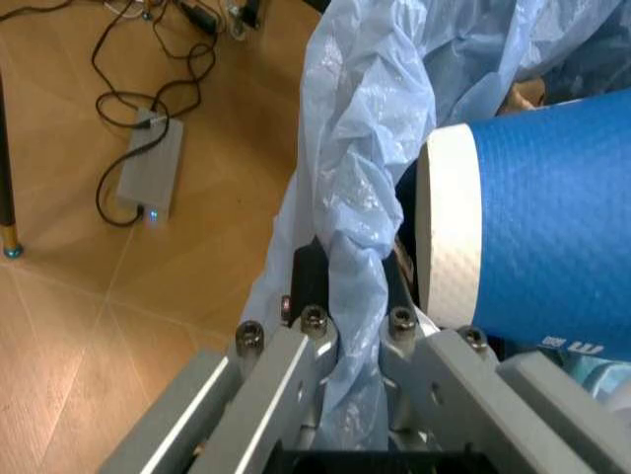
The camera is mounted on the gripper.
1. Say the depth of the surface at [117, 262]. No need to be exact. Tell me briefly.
The depth of the surface at [117, 262] is 33 inches.
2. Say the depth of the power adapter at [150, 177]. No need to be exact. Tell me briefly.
The depth of the power adapter at [150, 177] is 36 inches.
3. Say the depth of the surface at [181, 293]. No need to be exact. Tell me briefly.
The depth of the surface at [181, 293] is 35 inches.
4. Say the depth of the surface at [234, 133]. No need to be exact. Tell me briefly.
The depth of the surface at [234, 133] is 45 inches.
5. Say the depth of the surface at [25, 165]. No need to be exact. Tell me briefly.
The depth of the surface at [25, 165] is 32 inches.
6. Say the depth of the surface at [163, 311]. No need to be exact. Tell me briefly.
The depth of the surface at [163, 311] is 33 inches.
